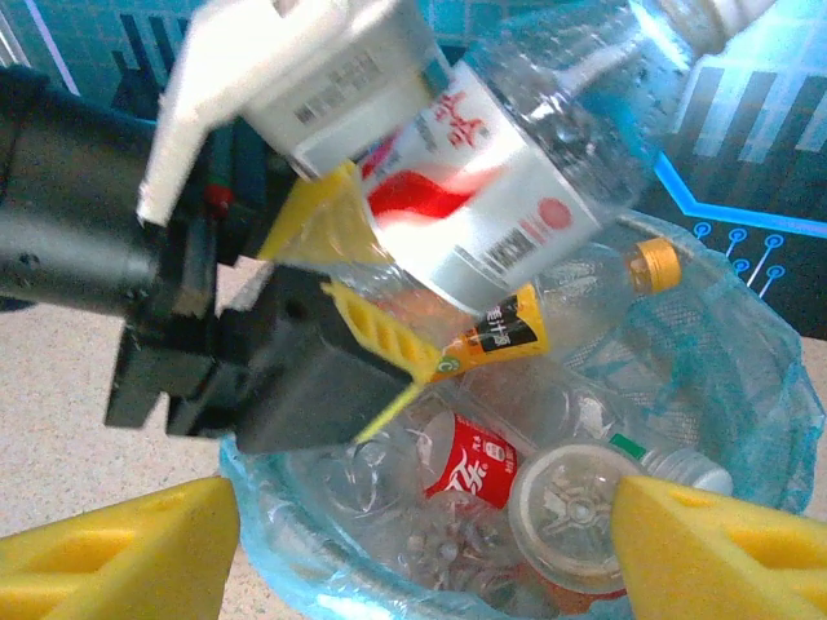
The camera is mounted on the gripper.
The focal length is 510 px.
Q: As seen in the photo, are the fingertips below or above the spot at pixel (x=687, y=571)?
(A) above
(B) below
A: A
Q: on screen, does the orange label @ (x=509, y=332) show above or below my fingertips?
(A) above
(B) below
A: A
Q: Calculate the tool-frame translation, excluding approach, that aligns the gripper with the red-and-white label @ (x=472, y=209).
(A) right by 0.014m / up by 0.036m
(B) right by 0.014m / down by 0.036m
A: A
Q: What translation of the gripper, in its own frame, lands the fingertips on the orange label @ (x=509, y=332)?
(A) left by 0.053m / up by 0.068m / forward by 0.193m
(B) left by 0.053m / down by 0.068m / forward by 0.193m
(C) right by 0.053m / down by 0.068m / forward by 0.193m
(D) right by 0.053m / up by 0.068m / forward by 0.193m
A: C
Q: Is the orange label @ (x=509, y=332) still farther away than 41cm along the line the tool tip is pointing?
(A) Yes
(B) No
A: B
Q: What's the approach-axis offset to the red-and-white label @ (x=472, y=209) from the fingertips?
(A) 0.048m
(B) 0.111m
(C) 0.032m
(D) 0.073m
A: D
